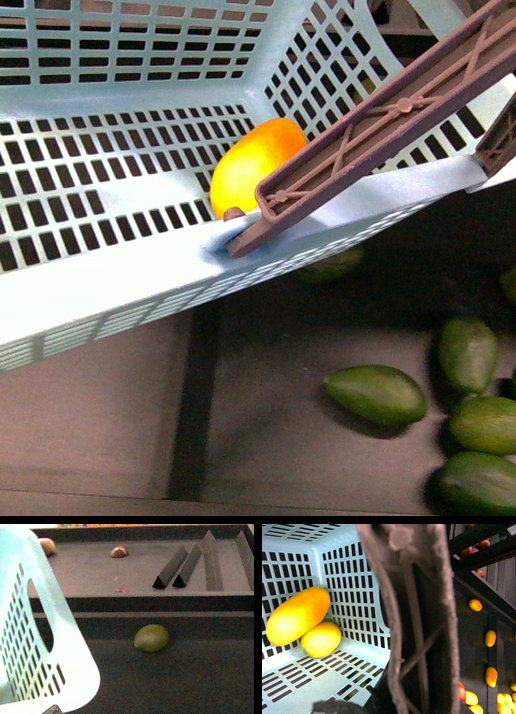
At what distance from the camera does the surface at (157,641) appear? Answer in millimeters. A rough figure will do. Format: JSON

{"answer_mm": 794}

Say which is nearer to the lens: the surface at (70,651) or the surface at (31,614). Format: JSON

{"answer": "surface at (70,651)"}

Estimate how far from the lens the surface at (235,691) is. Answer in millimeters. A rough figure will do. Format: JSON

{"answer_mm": 675}

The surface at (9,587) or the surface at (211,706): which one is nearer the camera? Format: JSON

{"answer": "surface at (9,587)"}

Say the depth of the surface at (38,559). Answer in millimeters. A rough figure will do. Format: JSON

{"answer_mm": 363}

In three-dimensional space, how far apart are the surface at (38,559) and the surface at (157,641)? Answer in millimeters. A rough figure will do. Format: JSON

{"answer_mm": 474}

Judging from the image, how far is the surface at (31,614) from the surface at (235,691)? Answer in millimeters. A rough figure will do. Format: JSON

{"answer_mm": 469}

